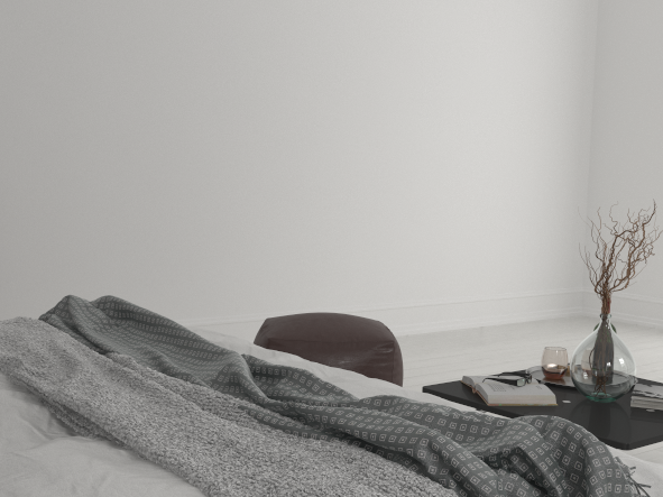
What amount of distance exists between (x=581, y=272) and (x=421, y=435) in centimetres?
603

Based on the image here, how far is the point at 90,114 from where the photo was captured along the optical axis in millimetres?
4774

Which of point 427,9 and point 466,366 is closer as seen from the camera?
point 466,366

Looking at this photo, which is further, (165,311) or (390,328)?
(390,328)

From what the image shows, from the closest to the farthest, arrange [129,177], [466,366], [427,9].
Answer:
[129,177], [466,366], [427,9]

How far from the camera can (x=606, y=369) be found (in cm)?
315

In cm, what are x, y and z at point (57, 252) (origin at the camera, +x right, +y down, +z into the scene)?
(-129, 2, 474)

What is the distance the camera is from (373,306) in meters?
6.04

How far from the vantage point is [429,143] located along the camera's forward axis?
20.4 feet

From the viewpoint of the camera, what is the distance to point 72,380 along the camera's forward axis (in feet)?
6.90

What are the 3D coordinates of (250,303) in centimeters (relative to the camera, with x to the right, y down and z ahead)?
(-44, 30, 547)

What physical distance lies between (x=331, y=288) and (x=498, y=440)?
4156mm

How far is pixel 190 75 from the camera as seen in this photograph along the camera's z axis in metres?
5.10

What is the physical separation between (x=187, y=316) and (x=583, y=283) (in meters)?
3.39

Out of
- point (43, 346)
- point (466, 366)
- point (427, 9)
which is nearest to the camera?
point (43, 346)

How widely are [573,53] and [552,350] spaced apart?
405 cm

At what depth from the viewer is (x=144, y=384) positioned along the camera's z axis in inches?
82.6

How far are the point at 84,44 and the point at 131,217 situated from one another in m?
0.86

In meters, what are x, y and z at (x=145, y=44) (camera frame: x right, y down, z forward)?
(-0.92, -1.01, 4.92)

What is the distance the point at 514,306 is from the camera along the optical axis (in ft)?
22.6

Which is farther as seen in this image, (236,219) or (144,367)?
(236,219)

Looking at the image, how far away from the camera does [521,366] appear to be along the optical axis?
17.6 ft

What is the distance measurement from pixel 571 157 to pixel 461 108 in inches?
47.6
